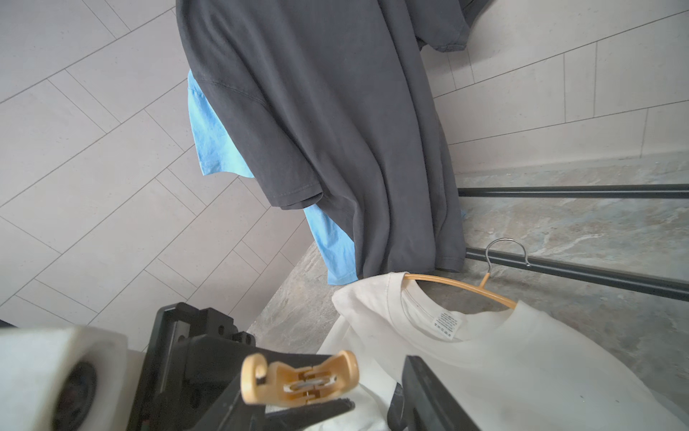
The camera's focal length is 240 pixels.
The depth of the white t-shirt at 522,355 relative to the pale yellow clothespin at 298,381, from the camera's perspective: farther.
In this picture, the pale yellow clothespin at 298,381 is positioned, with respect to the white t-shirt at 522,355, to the left.
